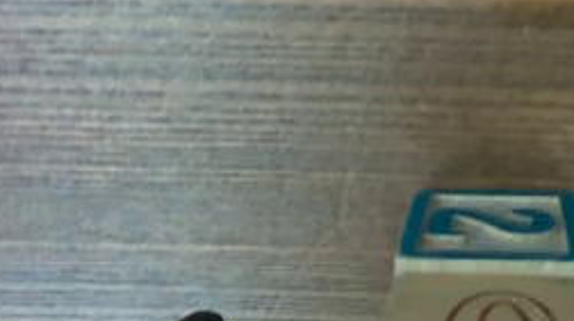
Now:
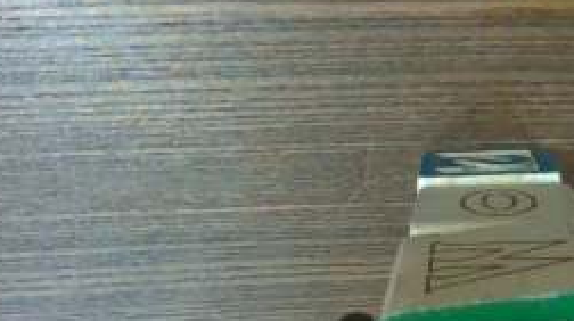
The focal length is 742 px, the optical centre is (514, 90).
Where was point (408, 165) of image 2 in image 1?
[397, 205]
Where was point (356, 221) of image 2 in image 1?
[328, 271]
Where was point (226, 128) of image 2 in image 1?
[159, 144]
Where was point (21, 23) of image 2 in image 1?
out of view
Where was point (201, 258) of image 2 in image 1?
[131, 303]
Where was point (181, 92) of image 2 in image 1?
[98, 94]
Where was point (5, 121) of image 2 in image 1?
out of view
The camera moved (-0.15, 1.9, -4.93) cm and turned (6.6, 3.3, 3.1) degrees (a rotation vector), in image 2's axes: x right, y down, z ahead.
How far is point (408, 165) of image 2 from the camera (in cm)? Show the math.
Match in image 1: (397, 205)
Lens distortion: small
Without the rotation = (397, 205) rotated by (-6.6, -3.3, -3.1) degrees = (358, 304)
Parallax in y = 304 - 165 = 139 px
Pixels from centre = 304 - 90 = 214 px
Depth = (focal length * move down - pixels from centre * move ahead) / parallax = (742 * 1.9 - 214 * (-4.93)) / 139 = (1409.8 - (-1055.02)) / 139 = 2464.82 / 139 = 17.7 cm
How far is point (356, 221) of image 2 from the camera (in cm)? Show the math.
Match in image 1: (328, 271)
Lens distortion: small
Without the rotation = (328, 271) rotated by (-6.6, -3.3, -3.1) degrees = (287, 380)
Parallax in y = 380 - 221 = 159 px
Pixels from centre = 380 - 90 = 290 px
Depth = (focal length * move down - pixels from centre * move ahead) / parallax = (742 * 1.9 - 290 * (-4.93)) / 159 = (1409.8 - (-1429.7)) / 159 = 2839.5 / 159 = 17.9 cm
